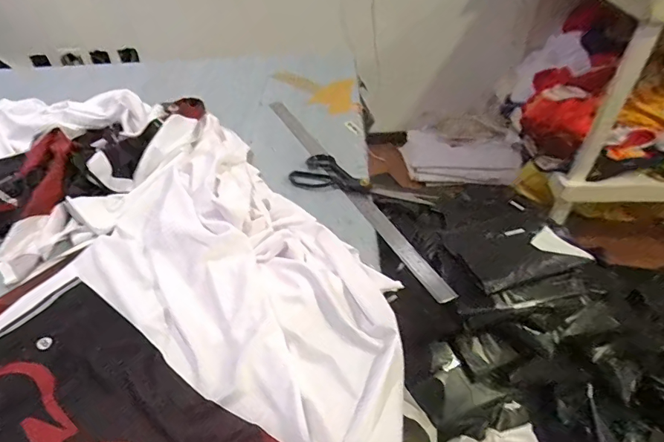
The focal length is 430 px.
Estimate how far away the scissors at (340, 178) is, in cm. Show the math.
Edge pixels: (288, 176), (438, 196)
True size parallel to the image plane ≈ 26.5 cm
Size in pixels = √((438 - 288)² + (196 - 176)²) = 151 px
Distance = focal length × true size / size in pixels = 430 × 26.5 / 151 = 75.5 cm
